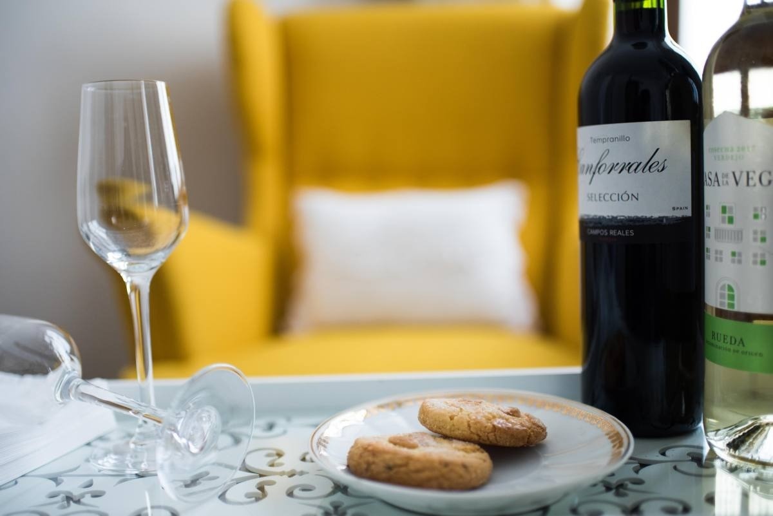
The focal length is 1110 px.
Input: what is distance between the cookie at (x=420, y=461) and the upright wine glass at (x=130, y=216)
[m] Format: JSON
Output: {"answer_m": 0.221}
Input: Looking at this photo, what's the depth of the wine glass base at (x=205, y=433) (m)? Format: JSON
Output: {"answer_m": 0.563}
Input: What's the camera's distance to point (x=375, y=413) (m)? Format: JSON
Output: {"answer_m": 0.611}
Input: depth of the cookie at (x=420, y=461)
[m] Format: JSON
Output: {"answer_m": 0.527}
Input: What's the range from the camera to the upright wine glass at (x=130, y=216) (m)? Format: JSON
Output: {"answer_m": 0.620}
